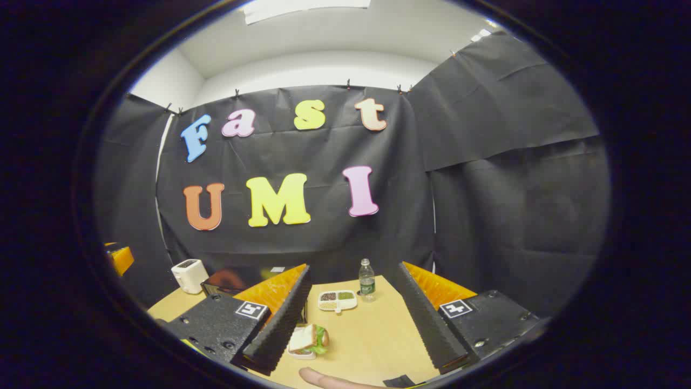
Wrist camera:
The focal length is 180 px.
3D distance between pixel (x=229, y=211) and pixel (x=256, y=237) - 23 cm
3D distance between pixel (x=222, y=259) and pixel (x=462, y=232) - 130 cm
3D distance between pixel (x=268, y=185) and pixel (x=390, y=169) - 68 cm
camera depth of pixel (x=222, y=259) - 75 cm
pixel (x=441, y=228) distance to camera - 86 cm
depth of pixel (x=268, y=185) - 87 cm
